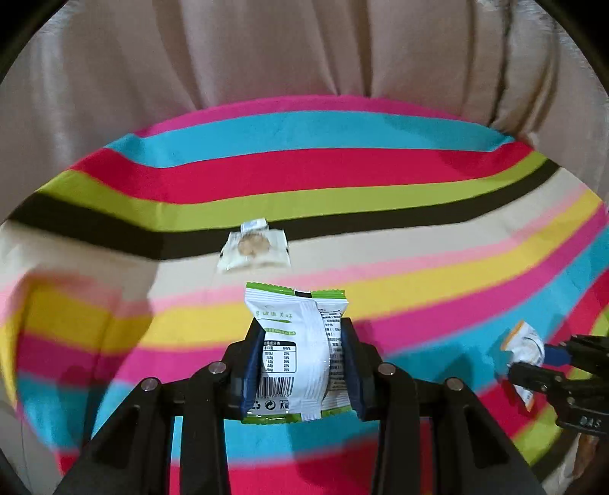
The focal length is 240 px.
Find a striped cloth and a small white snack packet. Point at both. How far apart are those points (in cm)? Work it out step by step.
Striped cloth: pixel (451, 234), depth ≈ 29.3 cm
Small white snack packet: pixel (259, 245), depth ≈ 28.6 cm
Offset in the image plane ≈ 27.4 cm
Depth offset = 29.3 - 28.6 = 0.7 cm
Distance = sqrt(offset in the image plane^2 + depth offset^2) = sqrt(27.4^2 + 0.7^2) = 27.4 cm
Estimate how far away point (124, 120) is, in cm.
24.2
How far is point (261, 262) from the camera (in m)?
0.273
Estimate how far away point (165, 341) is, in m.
0.196
